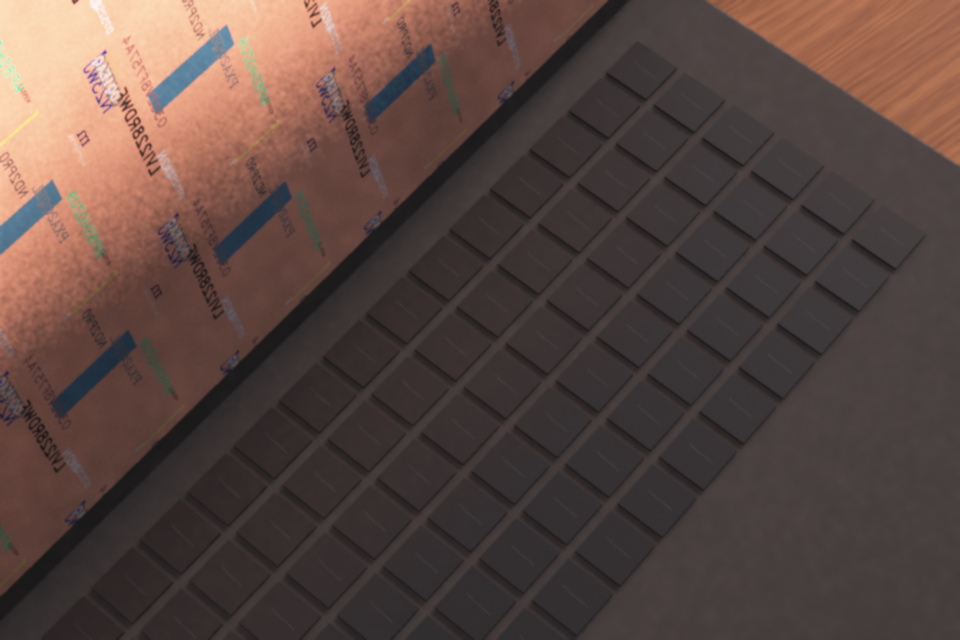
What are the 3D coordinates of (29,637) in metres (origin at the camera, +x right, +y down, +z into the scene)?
(-0.123, 0.087, 0.576)

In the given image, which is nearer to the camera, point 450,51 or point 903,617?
point 903,617

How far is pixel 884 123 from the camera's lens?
658 mm

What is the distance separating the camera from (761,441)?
0.605 meters

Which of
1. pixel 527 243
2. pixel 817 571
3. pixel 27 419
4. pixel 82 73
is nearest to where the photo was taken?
pixel 82 73

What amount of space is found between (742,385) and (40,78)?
22.8cm

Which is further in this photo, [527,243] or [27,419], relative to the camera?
[527,243]

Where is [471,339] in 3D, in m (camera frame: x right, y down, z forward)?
(-0.002, 0.006, 0.620)

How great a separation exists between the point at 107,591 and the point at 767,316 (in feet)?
0.679

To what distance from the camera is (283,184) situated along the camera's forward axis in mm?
585

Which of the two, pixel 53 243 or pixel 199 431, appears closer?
pixel 53 243

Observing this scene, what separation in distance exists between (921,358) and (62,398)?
248 millimetres

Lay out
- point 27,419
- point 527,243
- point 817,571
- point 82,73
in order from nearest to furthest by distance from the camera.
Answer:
1. point 82,73
2. point 27,419
3. point 817,571
4. point 527,243

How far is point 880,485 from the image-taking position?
0.599m

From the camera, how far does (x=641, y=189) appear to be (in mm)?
646

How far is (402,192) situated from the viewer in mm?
631

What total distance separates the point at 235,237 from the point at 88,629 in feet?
0.376

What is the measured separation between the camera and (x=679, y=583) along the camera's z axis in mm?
584

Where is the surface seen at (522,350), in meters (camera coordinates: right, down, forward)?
(0.012, 0.009, 0.618)

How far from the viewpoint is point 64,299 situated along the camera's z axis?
0.537m

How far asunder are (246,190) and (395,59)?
0.061 metres

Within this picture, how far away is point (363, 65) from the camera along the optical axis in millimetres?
588

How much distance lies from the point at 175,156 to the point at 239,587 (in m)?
0.123
